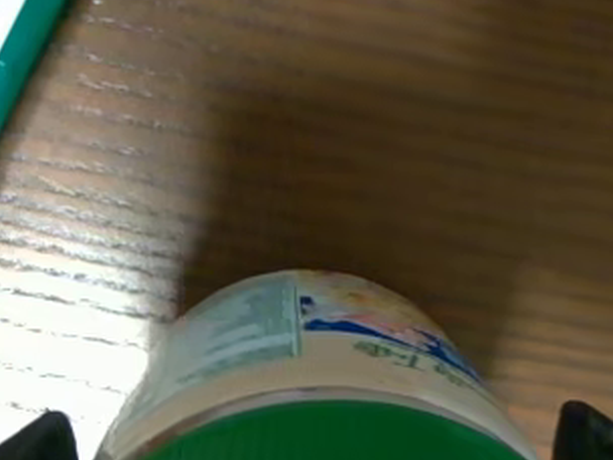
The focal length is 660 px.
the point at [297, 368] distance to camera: 8.1 cm.
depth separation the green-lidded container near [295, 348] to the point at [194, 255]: 3.9 cm.
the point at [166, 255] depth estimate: 12.6 cm.
